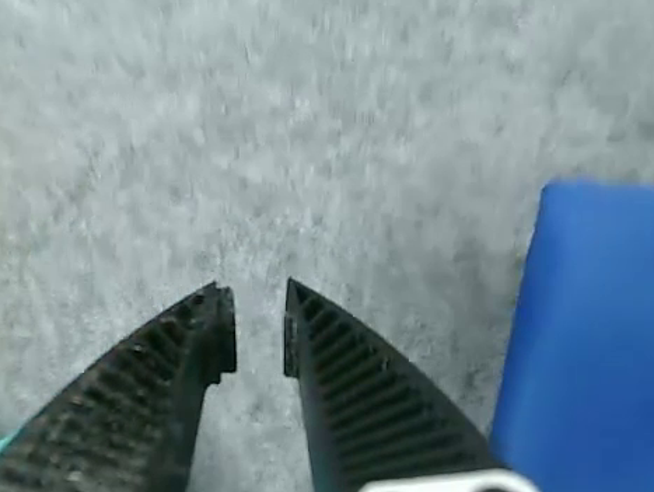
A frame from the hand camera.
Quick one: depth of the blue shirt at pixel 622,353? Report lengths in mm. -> 149 millimeters
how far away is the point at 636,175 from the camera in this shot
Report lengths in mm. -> 196 millimeters
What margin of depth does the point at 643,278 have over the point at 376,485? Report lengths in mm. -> 67 millimeters
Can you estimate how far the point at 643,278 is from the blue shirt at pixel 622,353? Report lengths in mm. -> 18 millimeters
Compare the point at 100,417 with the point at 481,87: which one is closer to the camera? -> The point at 100,417
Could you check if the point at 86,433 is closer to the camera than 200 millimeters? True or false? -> True
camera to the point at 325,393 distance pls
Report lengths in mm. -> 103 millimeters
